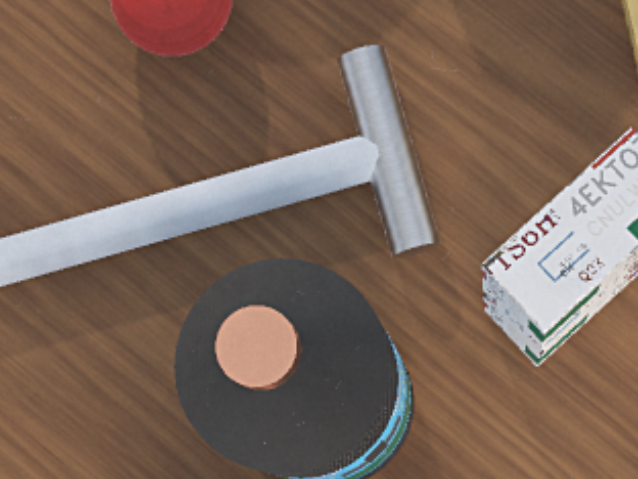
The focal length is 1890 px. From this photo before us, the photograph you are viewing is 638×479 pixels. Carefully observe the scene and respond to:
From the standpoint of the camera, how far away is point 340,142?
39.44 inches

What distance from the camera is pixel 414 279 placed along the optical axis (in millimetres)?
1006

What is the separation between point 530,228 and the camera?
0.829m

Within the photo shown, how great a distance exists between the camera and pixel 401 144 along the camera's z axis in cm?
99.3

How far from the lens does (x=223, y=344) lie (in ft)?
2.282

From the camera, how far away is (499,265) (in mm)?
827

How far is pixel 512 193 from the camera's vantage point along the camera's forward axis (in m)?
1.008

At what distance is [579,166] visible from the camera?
100.7 cm
